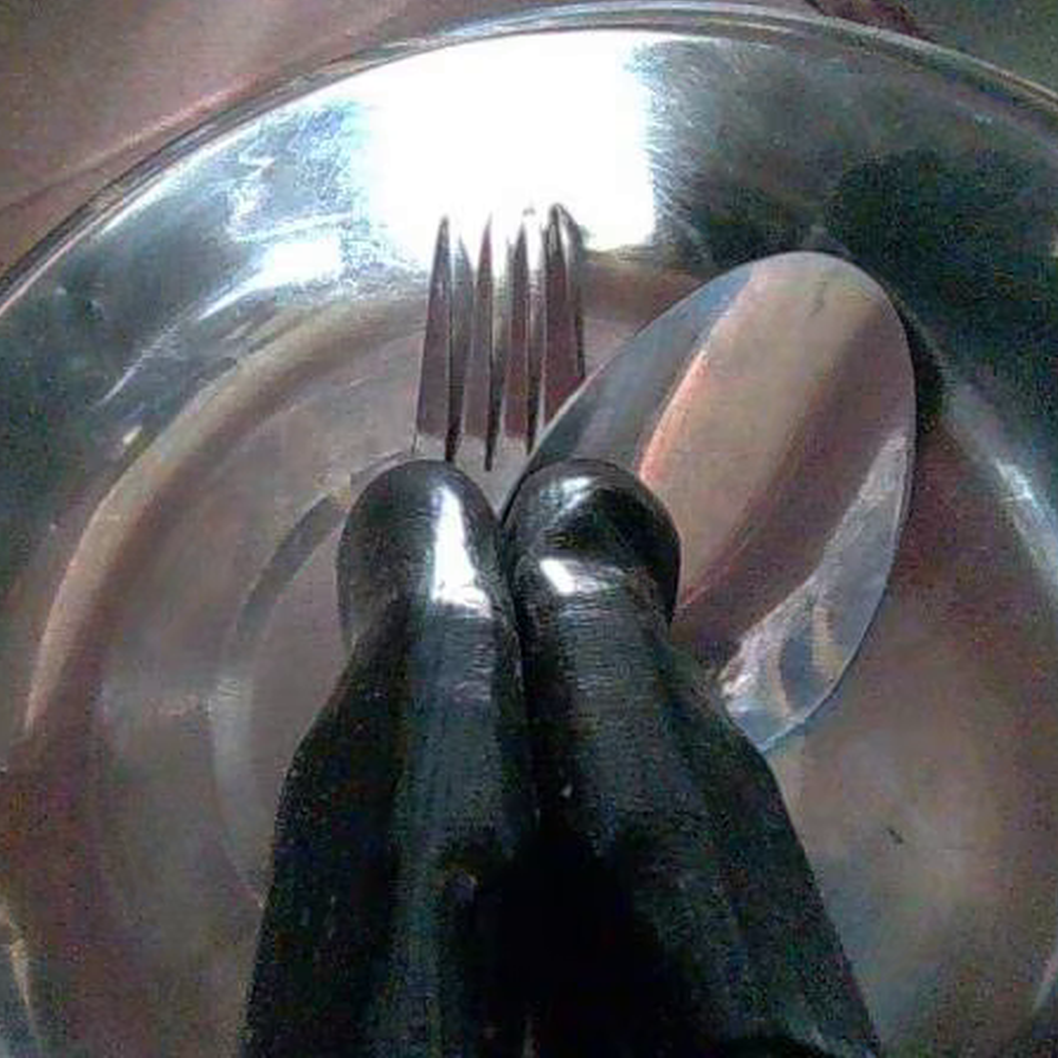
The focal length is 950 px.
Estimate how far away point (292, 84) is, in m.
0.14
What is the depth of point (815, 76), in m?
0.11
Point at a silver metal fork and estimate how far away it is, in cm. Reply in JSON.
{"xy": [500, 339], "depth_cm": 14.2}
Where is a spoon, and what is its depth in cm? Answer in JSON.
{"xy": [770, 457], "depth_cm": 10.9}
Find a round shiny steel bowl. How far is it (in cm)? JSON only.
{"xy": [27, 517], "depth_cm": 14.6}
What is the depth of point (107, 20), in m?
0.23
